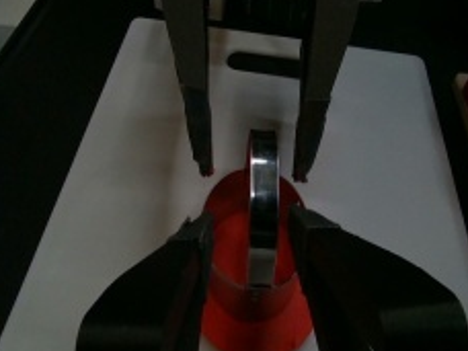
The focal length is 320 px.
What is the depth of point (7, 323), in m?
0.20
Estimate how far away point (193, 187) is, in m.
0.25
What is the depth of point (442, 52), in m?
0.34
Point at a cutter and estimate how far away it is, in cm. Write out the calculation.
Location: (265, 210)
Edges: (249, 209), (278, 209)
Size in pixels = 278 − 249 = 29 px
True size ≈ 1.3 cm
Depth = focal length × true size / size in pixels = 320 × 1.3 / 29 = 14.3 cm
